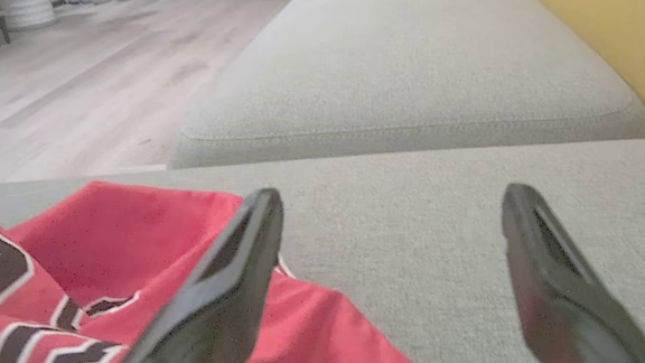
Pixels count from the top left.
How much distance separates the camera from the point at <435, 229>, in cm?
about 32.1 cm
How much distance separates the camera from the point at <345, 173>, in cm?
about 41.7 cm
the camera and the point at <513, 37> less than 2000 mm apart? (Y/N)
Y
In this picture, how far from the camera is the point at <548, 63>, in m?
about 0.648 m
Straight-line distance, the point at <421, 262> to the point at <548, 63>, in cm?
about 45.9 cm
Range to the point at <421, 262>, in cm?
about 29.4 cm
